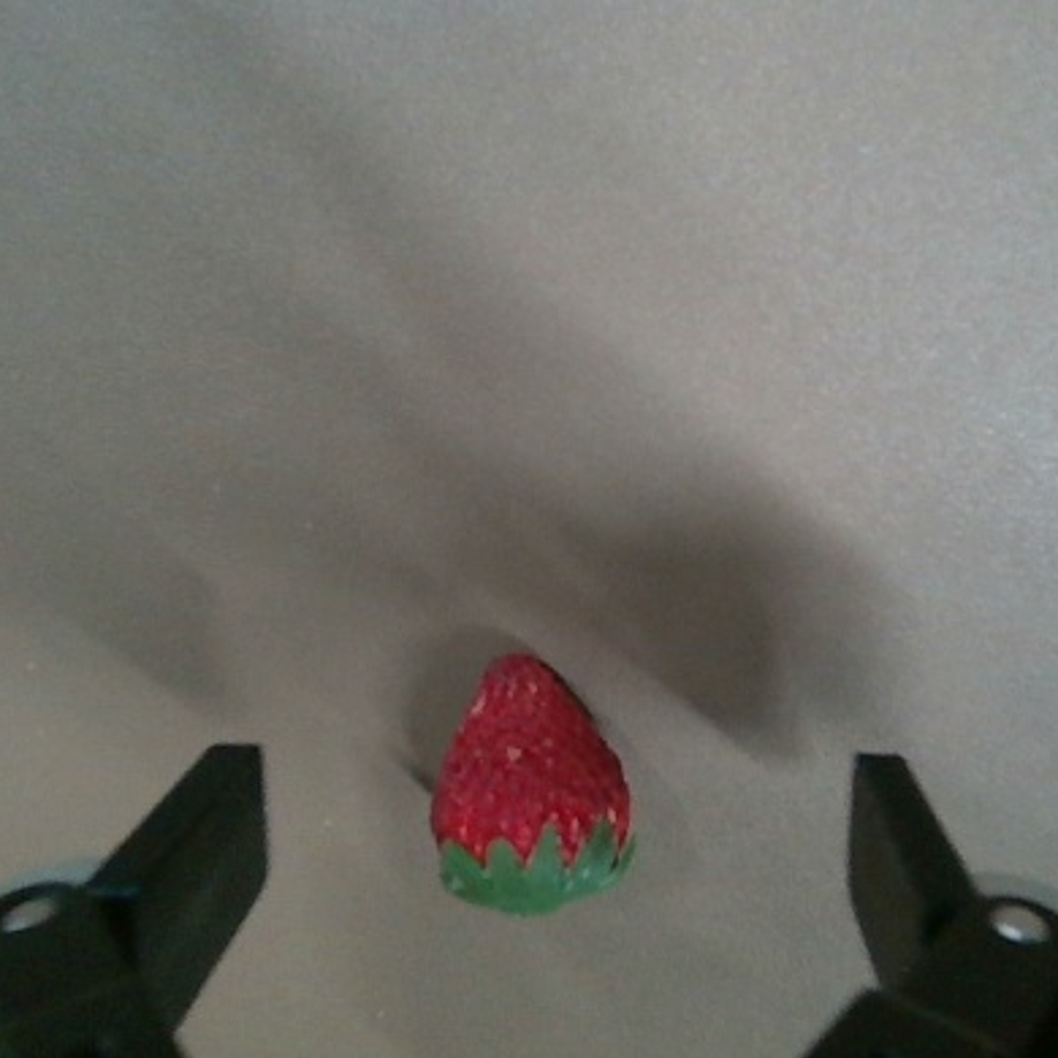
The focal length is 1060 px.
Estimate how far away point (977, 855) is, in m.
0.172
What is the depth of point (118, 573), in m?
0.170
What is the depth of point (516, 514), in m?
0.164
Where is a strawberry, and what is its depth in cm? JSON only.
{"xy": [530, 801], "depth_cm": 14.8}
